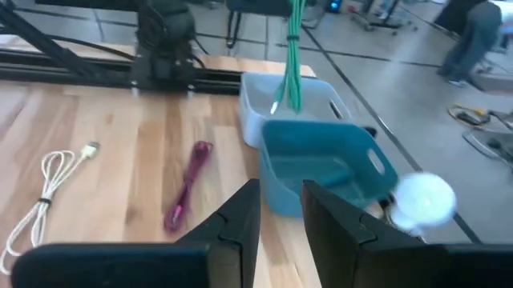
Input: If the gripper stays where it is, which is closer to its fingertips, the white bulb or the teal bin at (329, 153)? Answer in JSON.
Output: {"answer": "white bulb"}
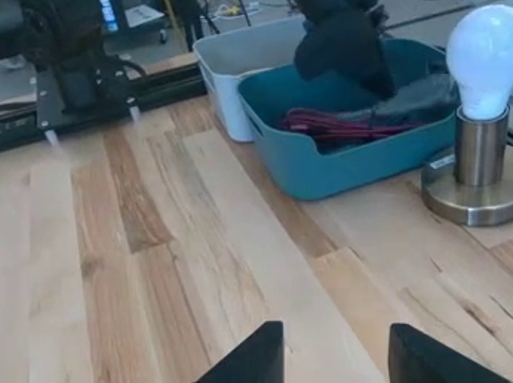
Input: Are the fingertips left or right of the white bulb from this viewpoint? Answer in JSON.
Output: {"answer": "left"}
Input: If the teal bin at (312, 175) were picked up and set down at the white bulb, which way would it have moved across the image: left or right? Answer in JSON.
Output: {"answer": "right"}
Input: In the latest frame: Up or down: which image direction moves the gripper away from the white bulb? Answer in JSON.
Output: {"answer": "down"}
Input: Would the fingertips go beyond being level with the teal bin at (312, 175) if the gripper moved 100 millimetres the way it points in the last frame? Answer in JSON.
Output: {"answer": false}
